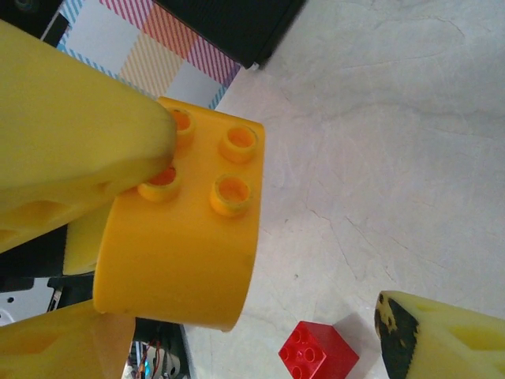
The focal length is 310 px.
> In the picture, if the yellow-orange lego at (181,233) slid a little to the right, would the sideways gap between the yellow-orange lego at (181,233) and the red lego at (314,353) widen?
No.
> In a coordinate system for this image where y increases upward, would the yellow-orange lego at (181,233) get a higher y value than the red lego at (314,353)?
Yes.
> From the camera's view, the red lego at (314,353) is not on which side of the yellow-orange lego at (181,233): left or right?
Left.
